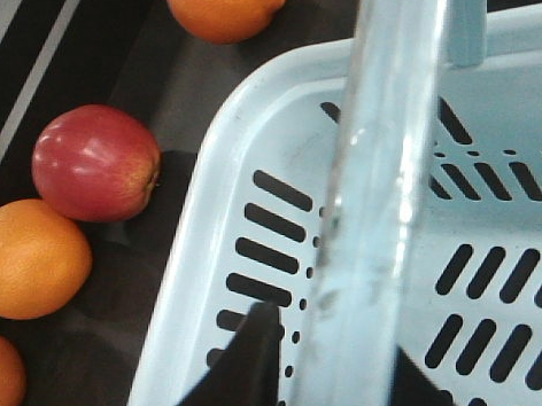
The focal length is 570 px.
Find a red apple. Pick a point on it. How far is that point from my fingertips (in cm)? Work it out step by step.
Where the fingertips would meet: pixel (312, 338), depth: about 12.0 cm
Red apple: pixel (97, 155), depth: about 41.6 cm
Forward = object depth - fingertip depth = 41.6 - 12.0 = 29.6 cm
Right of the fingertips: about -15.6 cm
Down from the fingertips: about -6.0 cm
Straight-line distance = sqrt(forward^2 + right^2 + down^2) = sqrt(29.6^2 + (-15.6)^2 + (-6.0)^2) = 34.0 cm
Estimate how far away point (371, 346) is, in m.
0.08
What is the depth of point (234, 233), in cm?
24.4
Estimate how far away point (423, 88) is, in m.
0.08
